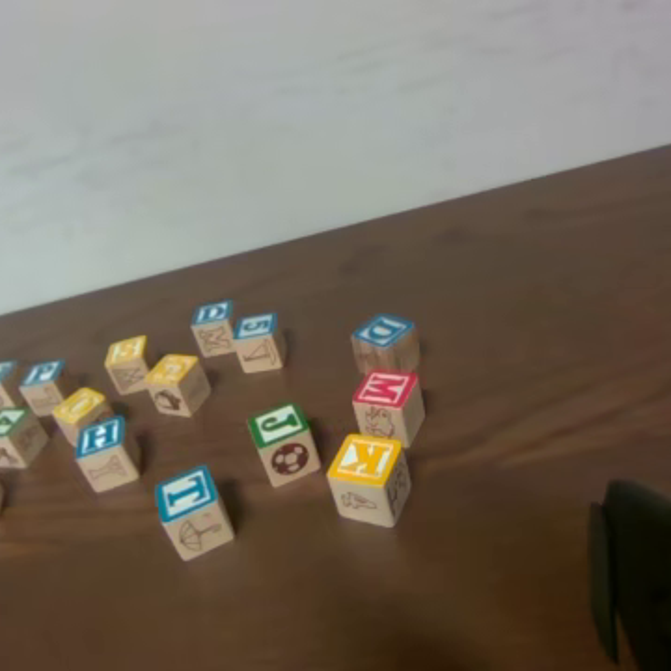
(1) Tell me whether the jaws would still fall short of the small pale wooden cube at x=179, y=388 once pushed 50cm along their axis.
Solution: No.
(2) Tell me whether the jaws would still fall short of the block at x=196, y=524 once pushed 8cm along their axis.
Solution: Yes.
(3) On which side, left or right, of the fingers is the block at x=196, y=524? Tell me briefly.
Solution: The block at x=196, y=524 lies to the gripper's left.
(4) State whether the small pale wooden cube at x=179, y=388 appears left or right of the gripper. Tell me briefly.
Solution: Measured against the claw, the small pale wooden cube at x=179, y=388 lies left.
